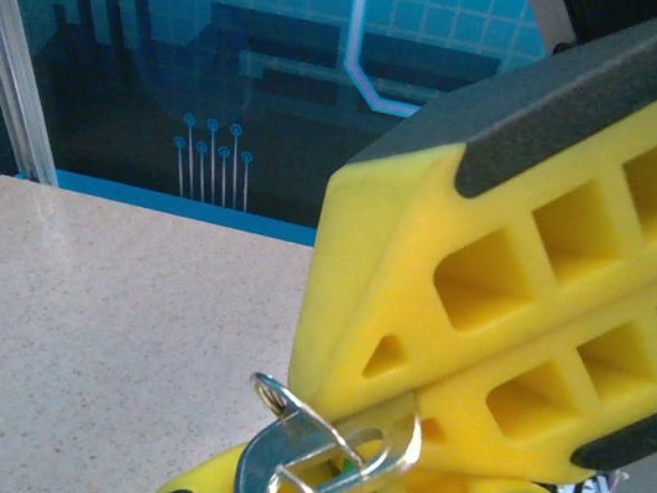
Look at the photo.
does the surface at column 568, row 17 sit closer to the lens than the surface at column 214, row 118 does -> Yes.
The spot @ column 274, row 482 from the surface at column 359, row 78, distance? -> My estimate is 25.0 inches.
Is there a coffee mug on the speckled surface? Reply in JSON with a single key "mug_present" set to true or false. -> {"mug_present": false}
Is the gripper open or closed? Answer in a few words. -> Closed, or nearly so
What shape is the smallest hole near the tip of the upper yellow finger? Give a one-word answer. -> Triangular
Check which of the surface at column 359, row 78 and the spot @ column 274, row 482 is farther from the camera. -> The surface at column 359, row 78 sits farther back.
